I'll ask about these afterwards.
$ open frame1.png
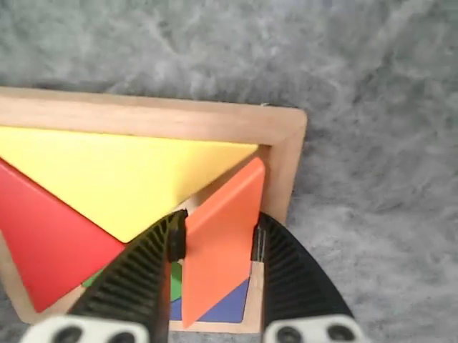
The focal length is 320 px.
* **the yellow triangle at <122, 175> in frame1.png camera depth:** 13 cm
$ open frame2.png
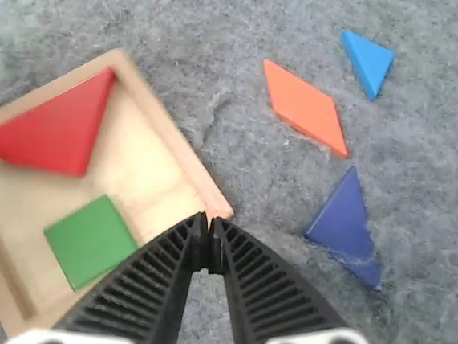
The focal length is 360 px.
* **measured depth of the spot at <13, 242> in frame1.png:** 14 cm
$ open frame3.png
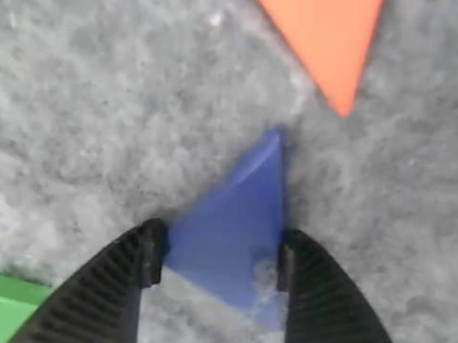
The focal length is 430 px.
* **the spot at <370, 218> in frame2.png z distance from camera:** 20 cm
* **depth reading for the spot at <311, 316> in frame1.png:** 8 cm
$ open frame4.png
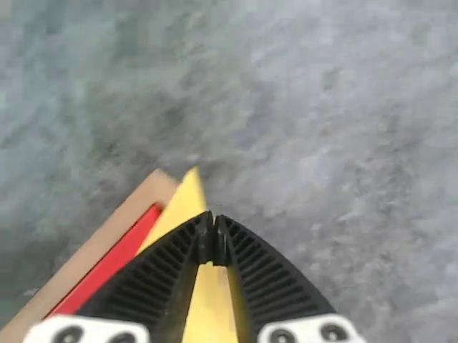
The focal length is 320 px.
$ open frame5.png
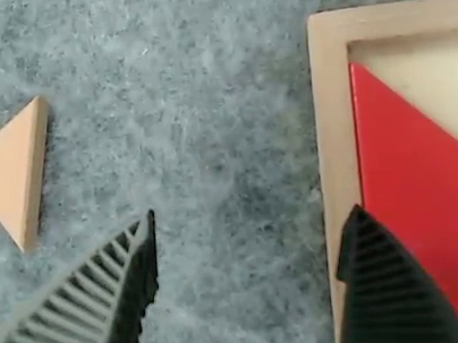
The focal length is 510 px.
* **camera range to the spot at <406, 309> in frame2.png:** 19 cm
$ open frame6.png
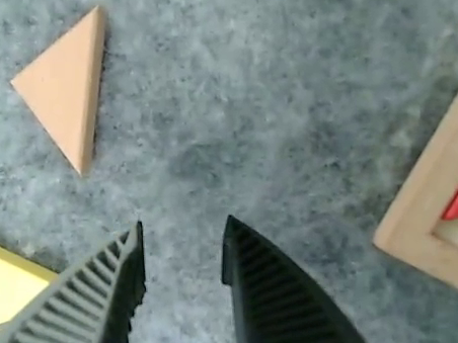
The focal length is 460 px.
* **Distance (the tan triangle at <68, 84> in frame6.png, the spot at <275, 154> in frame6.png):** 7 cm
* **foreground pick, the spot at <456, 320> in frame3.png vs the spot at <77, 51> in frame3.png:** The spot at <77, 51> in frame3.png
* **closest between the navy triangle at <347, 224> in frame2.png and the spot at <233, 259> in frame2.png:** The spot at <233, 259> in frame2.png
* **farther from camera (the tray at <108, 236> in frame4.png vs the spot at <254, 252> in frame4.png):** The tray at <108, 236> in frame4.png
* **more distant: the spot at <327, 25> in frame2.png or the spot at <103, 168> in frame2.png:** The spot at <327, 25> in frame2.png
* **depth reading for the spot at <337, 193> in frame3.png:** 12 cm
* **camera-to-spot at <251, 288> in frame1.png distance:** 16 cm
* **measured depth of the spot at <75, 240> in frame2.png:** 19 cm
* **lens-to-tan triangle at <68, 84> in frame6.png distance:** 14 cm
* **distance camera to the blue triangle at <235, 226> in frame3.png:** 12 cm
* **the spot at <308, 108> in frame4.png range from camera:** 15 cm
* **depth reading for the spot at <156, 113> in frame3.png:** 11 cm
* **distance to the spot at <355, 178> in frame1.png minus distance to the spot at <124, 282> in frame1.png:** 4 cm
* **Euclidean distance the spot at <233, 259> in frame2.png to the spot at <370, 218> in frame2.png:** 12 cm
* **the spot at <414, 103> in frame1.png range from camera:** 11 cm
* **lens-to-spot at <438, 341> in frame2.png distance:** 18 cm
